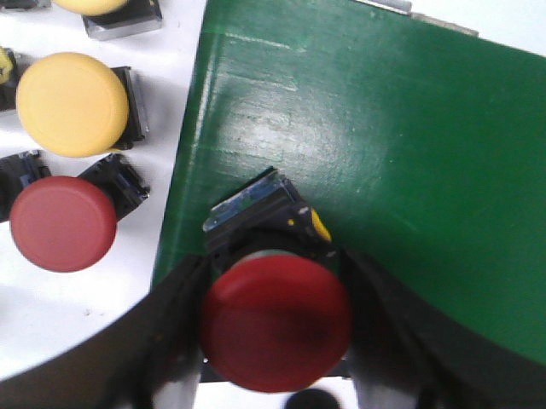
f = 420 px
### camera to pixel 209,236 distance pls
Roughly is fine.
Estimated at 139 mm.

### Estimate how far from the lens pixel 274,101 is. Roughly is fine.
Its depth is about 171 mm.

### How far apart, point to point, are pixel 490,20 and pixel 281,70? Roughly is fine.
Around 156 mm.

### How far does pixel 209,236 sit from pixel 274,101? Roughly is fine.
approx 64 mm

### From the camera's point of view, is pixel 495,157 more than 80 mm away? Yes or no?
Yes.

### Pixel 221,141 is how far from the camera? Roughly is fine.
Looks like 171 mm.

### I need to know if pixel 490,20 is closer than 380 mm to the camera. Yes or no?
Yes.

